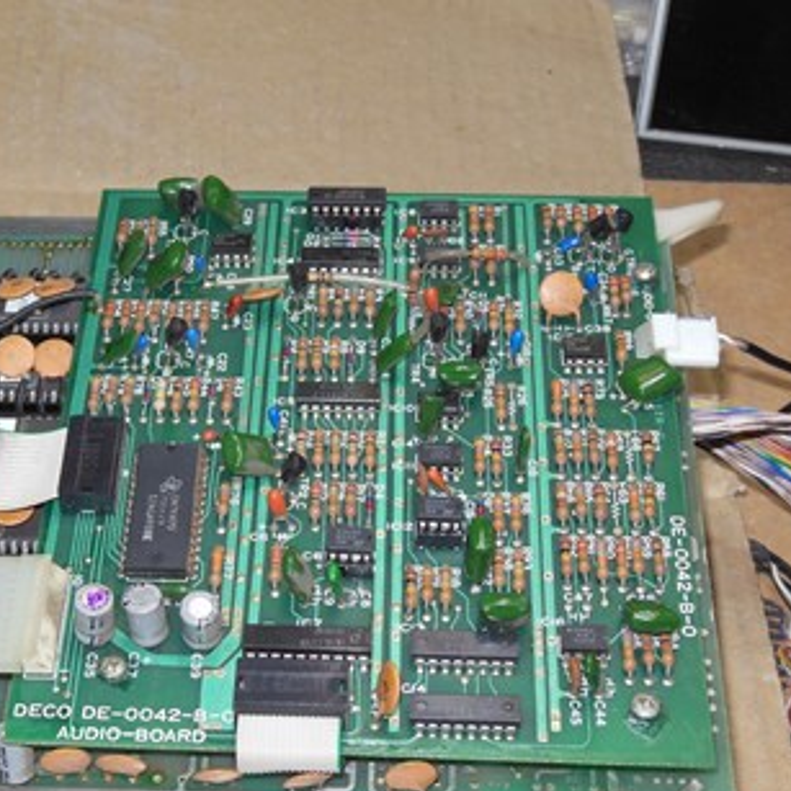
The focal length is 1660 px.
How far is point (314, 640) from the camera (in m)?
0.34
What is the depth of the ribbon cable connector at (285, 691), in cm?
33.3
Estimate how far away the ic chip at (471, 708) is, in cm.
33.5
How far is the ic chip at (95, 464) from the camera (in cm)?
37.5
